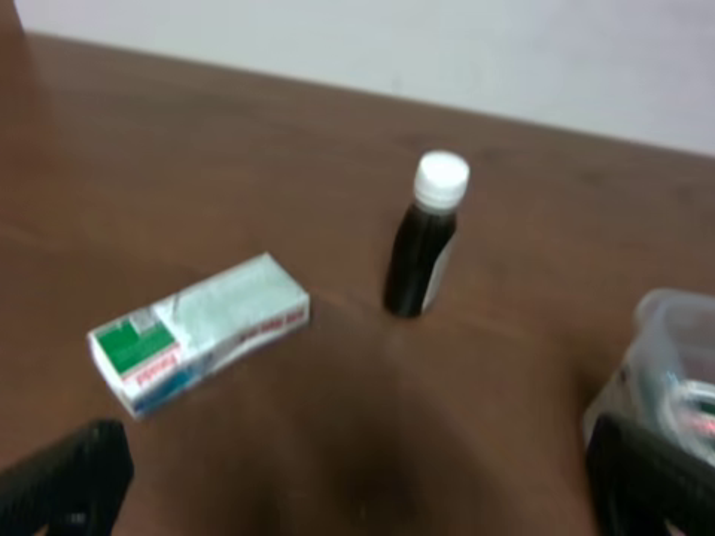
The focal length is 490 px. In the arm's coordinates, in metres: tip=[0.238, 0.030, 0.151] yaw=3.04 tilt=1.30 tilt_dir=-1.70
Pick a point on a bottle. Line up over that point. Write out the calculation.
Bottle: at (428, 228)
Going straight down, the gripper lands: below the image
Gap right in the image ≈ 0.058 m
Gap up in the image ≈ 0.181 m
Image right, in the arm's axes = (cos(yaw), sin(yaw)) = (cos(3.04), sin(3.04)) = (-0.995, 0.101)
Image up, in the arm's axes = (-sin(yaw), cos(yaw)) = (-0.101, -0.995)
Move = gap right × image right + gap up × image up = 0.058 × (-0.995, 0.101) + 0.181 × (-0.101, -0.995) = (-0.076, -0.174) m
Goal = tip + move = (0.238, 0.030) + (-0.076, -0.174) = (0.162, -0.144) m
Length of the move = √((-0.076)² + (-0.174)²) = 0.190 m
Lined up before moving (within 0.02 m)? 0.190 ≥ 0.02, so no
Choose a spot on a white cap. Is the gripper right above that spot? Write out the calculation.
White cap: at (441, 179)
Going straight down, the gripper lands: below the image
Gap right in the image ≈ 0.058 m
Gap up in the image ≈ 0.183 m
Image right, in the arm's axes = (cos(yaw), sin(yaw)) = (cos(3.04), sin(3.04)) = (-0.995, 0.101)
Image up, in the arm's axes = (-sin(yaw), cos(yaw)) = (-0.101, -0.995)
Move = gap right × image right + gap up × image up = 0.058 × (-0.995, 0.101) + 0.183 × (-0.101, -0.995) = (-0.076, -0.176) m
Goal = tip + move = (0.238, 0.030) + (-0.076, -0.176) = (0.162, -0.146) m
Length of the move = √((-0.076)² + (-0.176)²) = 0.192 m
Lined up (within 0.02 m)? 0.192 ≥ 0.02, so no
